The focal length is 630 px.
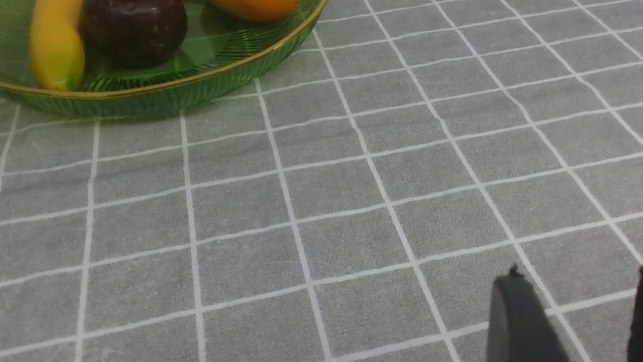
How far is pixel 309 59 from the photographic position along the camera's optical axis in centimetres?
41.6

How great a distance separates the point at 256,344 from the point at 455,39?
10.31 inches

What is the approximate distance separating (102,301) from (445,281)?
0.489 ft

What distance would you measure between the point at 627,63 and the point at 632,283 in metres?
0.18

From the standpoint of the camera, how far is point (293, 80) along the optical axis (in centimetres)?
40.0

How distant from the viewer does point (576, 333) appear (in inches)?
9.84

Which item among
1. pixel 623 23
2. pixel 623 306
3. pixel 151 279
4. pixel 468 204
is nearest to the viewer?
pixel 623 306

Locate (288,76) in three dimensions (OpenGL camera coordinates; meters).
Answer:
(-0.021, 0.067, -0.403)

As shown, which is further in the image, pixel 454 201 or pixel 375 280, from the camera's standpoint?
pixel 454 201

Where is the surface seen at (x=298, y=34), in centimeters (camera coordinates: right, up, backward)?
(-1.4, 8.9, -37.9)

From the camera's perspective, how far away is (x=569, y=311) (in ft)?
0.84

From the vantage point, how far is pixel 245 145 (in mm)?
352

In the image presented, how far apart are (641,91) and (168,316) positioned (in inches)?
11.52

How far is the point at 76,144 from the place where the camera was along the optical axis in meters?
0.36

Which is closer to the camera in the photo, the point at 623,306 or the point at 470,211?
the point at 623,306

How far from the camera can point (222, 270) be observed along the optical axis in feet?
0.94

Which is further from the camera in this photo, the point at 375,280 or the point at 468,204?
the point at 468,204

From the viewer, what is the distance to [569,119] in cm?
35.3

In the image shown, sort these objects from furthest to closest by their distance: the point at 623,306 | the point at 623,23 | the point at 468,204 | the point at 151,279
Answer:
the point at 623,23
the point at 468,204
the point at 151,279
the point at 623,306

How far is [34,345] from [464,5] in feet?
1.17

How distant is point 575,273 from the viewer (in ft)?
0.89

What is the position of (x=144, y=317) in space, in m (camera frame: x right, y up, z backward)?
(-0.075, -0.058, -0.269)

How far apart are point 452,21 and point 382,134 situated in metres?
0.14
